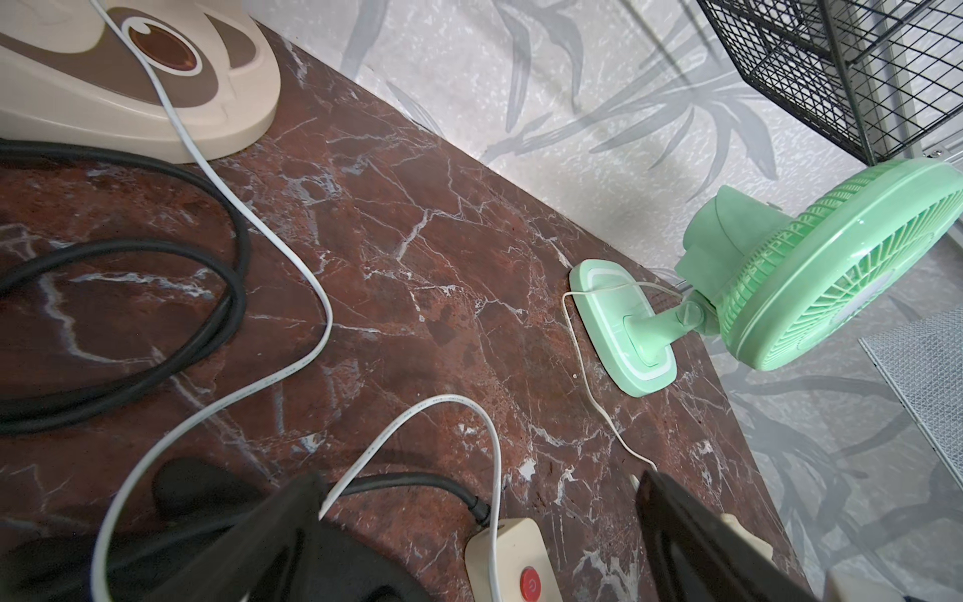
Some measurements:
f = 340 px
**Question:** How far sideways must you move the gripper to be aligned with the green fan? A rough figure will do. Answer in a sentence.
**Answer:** That's 26 centimeters right.

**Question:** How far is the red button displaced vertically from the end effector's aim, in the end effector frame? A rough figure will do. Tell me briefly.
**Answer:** Roughly 15 centimeters down.

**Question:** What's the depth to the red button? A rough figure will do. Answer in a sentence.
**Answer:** Its depth is about 21 centimeters.

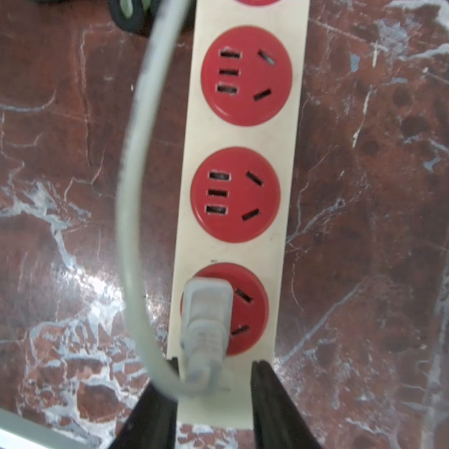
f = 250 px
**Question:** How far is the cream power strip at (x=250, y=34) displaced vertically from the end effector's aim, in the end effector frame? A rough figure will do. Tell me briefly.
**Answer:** Roughly 11 centimeters up.

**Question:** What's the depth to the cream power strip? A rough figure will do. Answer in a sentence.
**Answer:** Its depth is about 10 centimeters.

